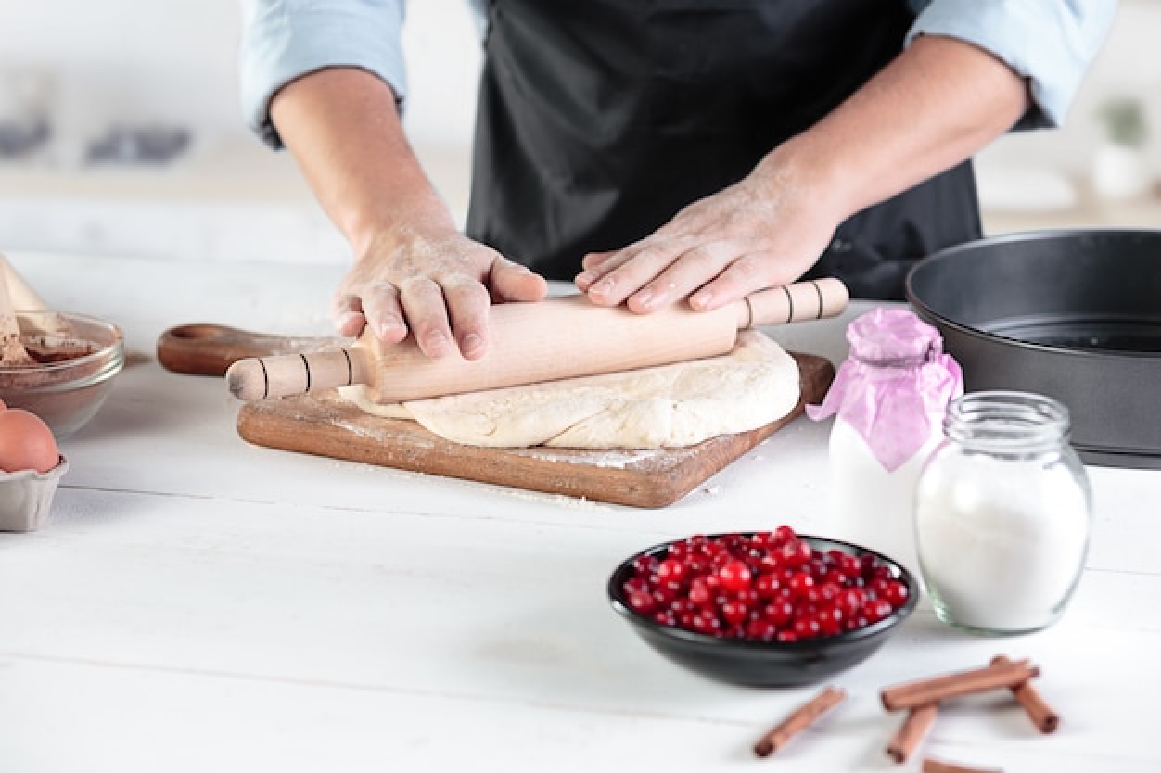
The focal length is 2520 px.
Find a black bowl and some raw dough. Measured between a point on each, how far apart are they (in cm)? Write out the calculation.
Black bowl: at (765, 653), depth ≈ 124.0 cm
Raw dough: at (618, 405), depth ≈ 160.3 cm
Difference across the image ≈ 13.7 cm
Depth difference = 160.3 − 124.0 = 36.3 cm
Straight-line distance = √(difference across the image² + depth difference²) = √(13.7² + 36.3²) = 38.8 cm
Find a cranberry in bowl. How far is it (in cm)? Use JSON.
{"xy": [765, 605], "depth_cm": 126.9}
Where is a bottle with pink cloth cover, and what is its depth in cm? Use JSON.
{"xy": [885, 429], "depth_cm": 140.9}
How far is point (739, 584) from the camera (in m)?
1.271
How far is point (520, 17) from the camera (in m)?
2.105
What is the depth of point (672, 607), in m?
1.275
